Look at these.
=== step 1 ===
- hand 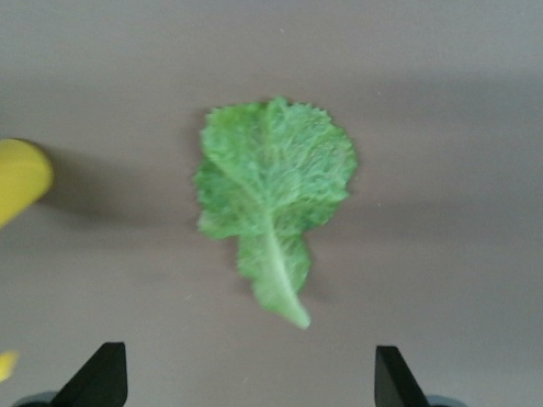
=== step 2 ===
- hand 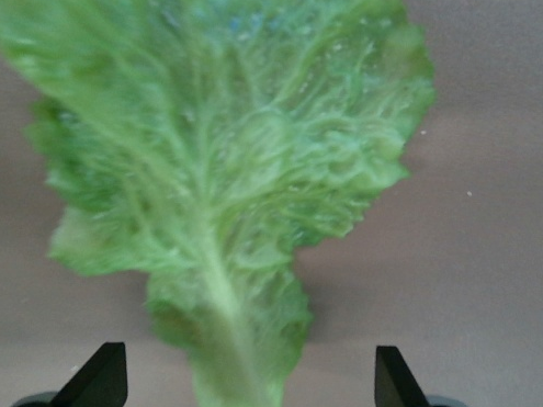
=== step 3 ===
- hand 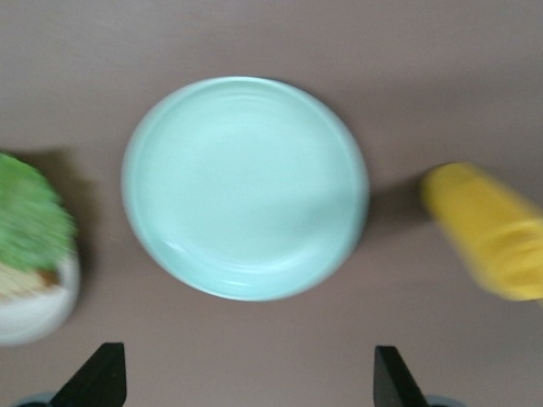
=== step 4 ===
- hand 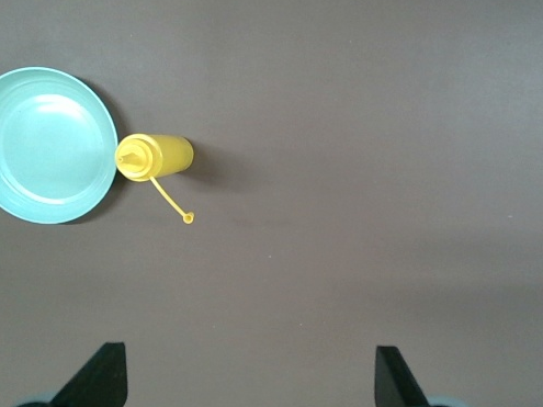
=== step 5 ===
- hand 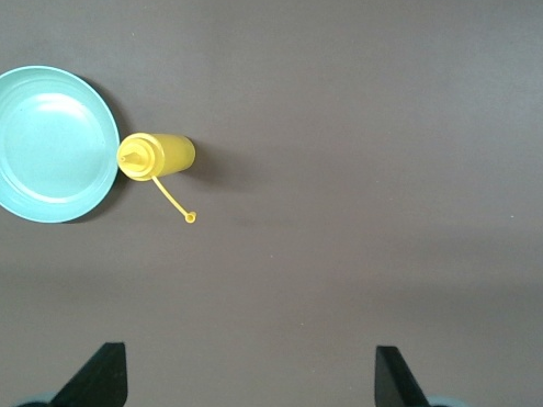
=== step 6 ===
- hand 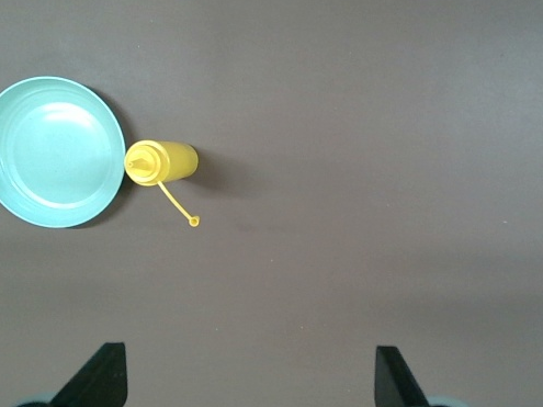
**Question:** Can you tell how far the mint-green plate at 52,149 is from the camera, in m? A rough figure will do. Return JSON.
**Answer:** {"estimate_m": 0.58}

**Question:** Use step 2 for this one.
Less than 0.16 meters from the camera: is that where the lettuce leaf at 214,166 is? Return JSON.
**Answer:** {"estimate": true}

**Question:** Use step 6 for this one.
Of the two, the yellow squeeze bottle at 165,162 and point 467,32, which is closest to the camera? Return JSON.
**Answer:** {"estimate": "yellow squeeze bottle at 165,162"}

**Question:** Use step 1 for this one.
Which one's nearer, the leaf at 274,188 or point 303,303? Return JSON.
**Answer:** {"estimate": "leaf at 274,188"}

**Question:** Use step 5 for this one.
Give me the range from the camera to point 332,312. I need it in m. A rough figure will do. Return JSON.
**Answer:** {"estimate_m": 0.58}

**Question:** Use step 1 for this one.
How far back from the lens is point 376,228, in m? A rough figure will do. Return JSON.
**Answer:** {"estimate_m": 0.34}

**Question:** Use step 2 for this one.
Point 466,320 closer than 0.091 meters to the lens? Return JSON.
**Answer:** {"estimate": false}

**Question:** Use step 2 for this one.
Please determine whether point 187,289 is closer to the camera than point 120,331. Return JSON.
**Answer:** {"estimate": true}

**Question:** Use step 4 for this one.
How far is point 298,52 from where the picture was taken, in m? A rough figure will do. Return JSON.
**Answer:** {"estimate_m": 0.53}

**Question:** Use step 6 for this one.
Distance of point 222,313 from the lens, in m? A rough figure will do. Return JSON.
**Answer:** {"estimate_m": 0.61}

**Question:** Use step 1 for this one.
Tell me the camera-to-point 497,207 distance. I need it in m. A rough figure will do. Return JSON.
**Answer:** {"estimate_m": 0.33}

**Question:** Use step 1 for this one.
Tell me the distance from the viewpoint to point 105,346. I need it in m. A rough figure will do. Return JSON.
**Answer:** {"estimate_m": 0.15}

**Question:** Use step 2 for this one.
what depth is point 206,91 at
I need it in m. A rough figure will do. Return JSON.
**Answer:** {"estimate_m": 0.11}

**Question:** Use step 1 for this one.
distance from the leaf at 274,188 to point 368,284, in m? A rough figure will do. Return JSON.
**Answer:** {"estimate_m": 0.13}

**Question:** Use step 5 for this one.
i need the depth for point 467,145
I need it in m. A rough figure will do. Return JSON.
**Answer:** {"estimate_m": 0.54}

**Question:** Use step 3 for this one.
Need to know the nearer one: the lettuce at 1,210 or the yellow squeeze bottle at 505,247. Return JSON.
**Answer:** {"estimate": "yellow squeeze bottle"}

